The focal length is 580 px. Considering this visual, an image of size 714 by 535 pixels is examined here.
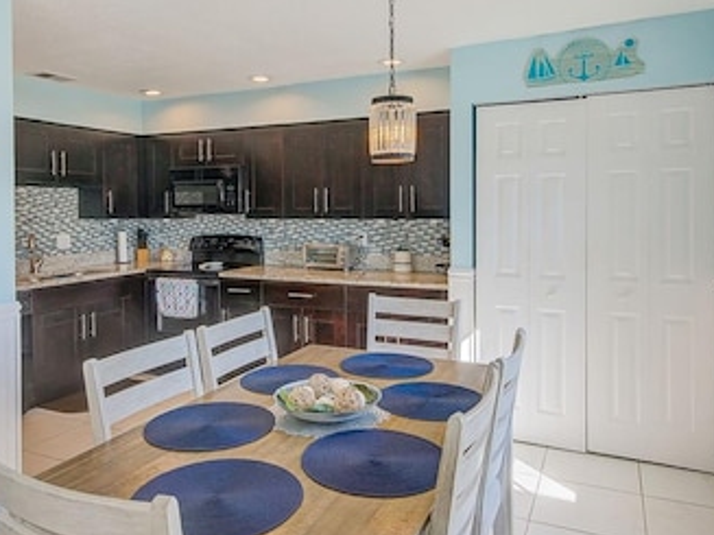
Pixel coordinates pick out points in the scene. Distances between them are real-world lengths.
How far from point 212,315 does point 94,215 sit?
55.2 inches

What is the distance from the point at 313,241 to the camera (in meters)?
4.84

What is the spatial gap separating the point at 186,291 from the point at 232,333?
2.38 meters

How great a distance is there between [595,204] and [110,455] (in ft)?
9.04

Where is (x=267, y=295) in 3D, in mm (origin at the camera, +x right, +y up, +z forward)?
(-690, -194, 4320)

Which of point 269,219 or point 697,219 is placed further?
point 269,219

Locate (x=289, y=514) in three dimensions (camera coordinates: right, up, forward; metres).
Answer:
(-0.15, -0.51, 1.25)

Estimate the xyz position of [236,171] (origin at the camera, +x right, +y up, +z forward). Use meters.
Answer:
(-1.02, 0.82, 4.68)

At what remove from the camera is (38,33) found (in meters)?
3.01

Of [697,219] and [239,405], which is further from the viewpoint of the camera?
[697,219]

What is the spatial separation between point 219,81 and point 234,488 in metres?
3.67

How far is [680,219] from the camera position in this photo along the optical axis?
3108 millimetres

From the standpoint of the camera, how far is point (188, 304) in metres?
4.57

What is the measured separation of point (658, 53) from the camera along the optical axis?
120 inches

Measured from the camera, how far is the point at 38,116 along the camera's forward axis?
418 centimetres

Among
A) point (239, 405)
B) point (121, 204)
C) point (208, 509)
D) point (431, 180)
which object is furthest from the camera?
point (121, 204)

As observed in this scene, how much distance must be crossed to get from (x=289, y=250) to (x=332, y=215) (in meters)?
0.69

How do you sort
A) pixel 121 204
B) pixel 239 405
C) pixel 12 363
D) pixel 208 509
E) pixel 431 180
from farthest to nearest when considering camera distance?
pixel 121 204 > pixel 431 180 > pixel 12 363 > pixel 239 405 > pixel 208 509

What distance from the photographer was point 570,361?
11.2 feet

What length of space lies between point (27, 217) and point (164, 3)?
255 cm

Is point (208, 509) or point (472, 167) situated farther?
point (472, 167)

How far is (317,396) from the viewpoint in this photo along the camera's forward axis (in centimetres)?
176

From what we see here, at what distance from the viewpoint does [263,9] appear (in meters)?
2.74
